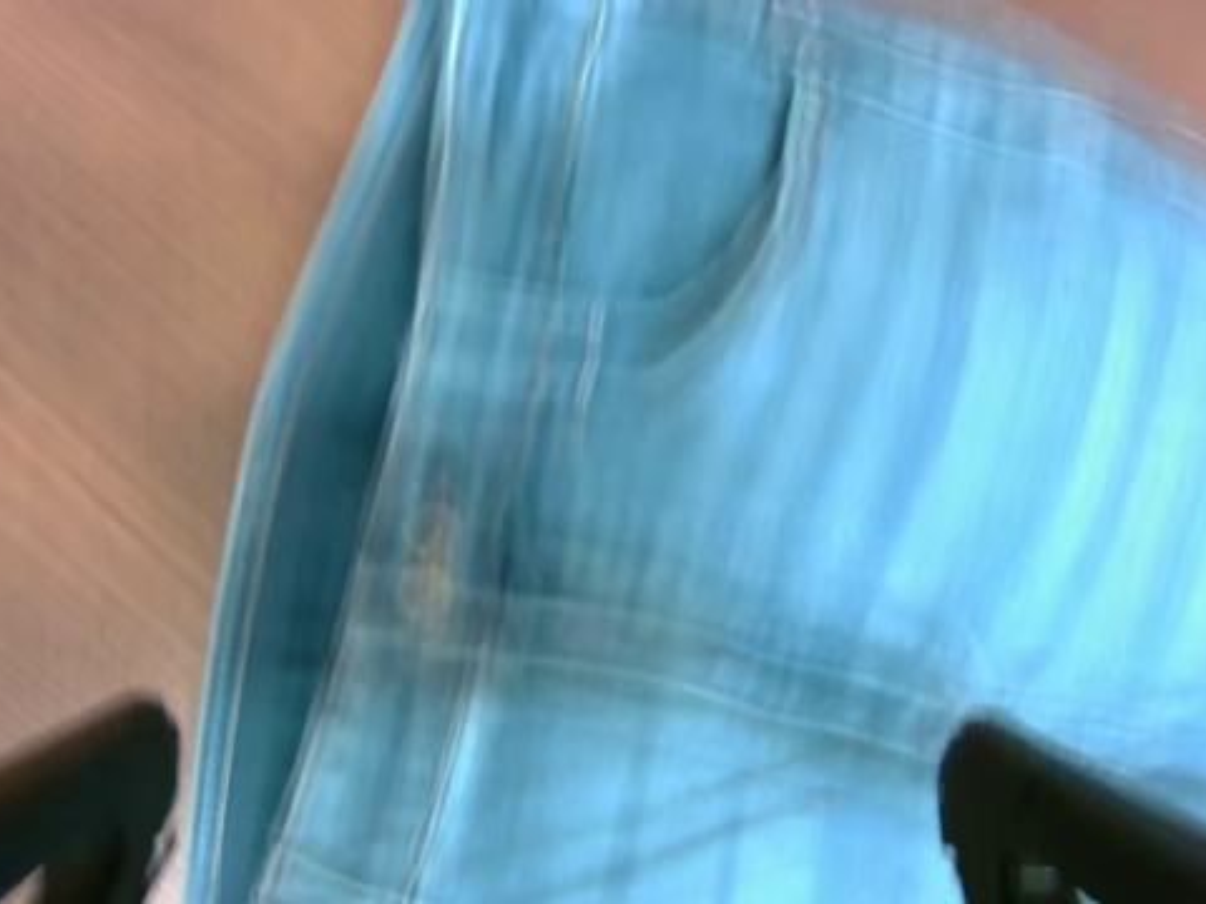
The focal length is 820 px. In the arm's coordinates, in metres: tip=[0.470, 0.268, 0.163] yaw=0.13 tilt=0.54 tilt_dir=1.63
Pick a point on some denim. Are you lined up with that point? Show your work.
Denim: at (810, 418)
Spot straight below the gripper: (539, 604)
Offset right in the image ≈ 0.088 m
Offset up in the image ≈ 0.061 m
Image right, in the arm's axes = (cos(yaw), sin(yaw)) = (cos(0.13), sin(0.13)) = (0.992, 0.130)
Image up, in the arm's axes = (-sin(yaw), cos(yaw)) = (-0.130, 0.992)
Move = offset right × image right + offset up × image up = 0.088 × (0.992, 0.130) + 0.061 × (-0.130, 0.992) = (0.079, 0.072) m
New position = tip + move = (0.470, 0.268) + (0.079, 0.072) = (0.549, 0.340) m
Length of the move = √(0.079² + 0.072²) = 0.107 m
Lined up (within 0.02 m)? 0.107 ≥ 0.02, so no
